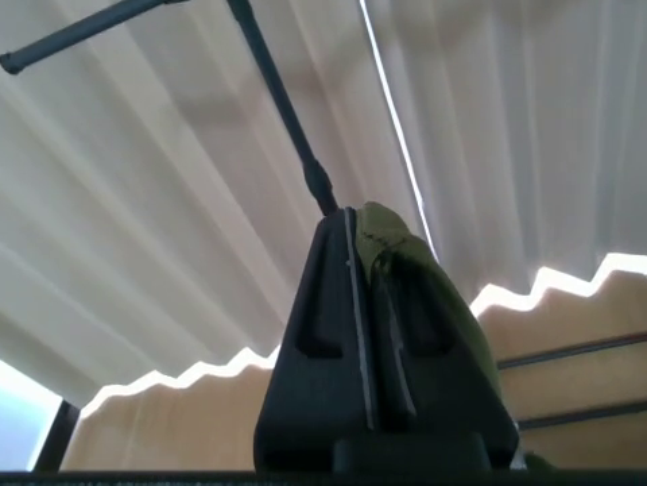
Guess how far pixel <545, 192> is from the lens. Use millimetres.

Roughly 1022 millimetres

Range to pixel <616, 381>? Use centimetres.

Roughly 105.0 centimetres

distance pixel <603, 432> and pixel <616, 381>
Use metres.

Roughly 0.136 metres

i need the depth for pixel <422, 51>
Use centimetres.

Roughly 79.5 centimetres

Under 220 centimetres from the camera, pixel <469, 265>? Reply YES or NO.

YES

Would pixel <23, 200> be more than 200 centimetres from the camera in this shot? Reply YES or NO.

NO

